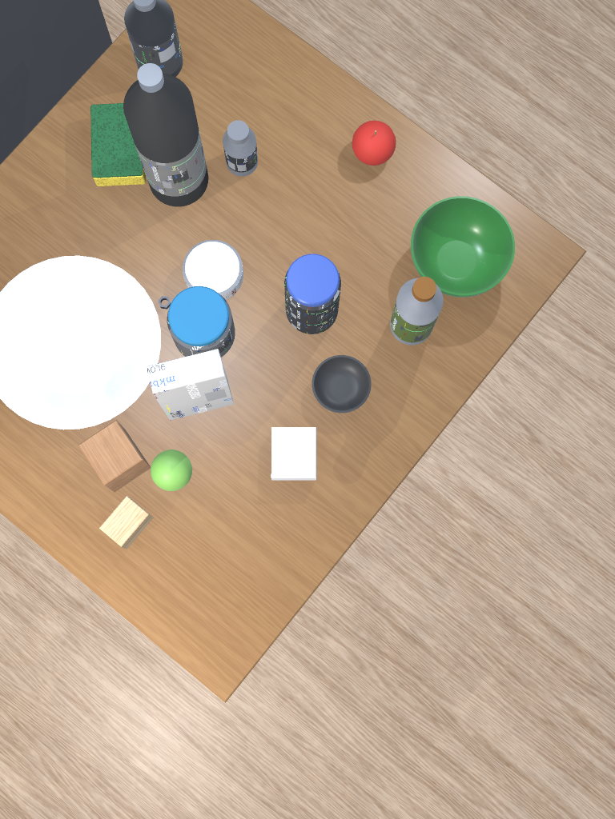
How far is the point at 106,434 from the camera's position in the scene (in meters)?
1.458

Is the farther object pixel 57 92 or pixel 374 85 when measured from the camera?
pixel 374 85

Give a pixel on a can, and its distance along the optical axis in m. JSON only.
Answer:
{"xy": [214, 267], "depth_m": 1.552}

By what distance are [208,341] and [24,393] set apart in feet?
0.924

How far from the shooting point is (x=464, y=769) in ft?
7.422

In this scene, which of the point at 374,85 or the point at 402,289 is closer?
the point at 402,289

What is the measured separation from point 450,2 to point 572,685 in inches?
62.13

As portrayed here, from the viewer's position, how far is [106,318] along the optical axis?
1569 mm

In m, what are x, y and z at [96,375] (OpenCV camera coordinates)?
(-0.298, -0.048, 1.553)

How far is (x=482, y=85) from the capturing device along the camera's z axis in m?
2.554

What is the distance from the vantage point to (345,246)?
5.236ft

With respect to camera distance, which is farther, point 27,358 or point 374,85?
point 374,85

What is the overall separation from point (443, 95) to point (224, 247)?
3.903ft

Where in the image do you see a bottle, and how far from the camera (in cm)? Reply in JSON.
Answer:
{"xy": [240, 149], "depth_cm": 153.6}

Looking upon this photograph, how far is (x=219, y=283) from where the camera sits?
154.8cm

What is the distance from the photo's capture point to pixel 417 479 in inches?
93.58

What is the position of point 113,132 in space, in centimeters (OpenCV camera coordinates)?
(-28.0, -40.0, 158.8)

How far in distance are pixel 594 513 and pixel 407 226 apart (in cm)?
102.1

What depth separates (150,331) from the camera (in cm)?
155.2
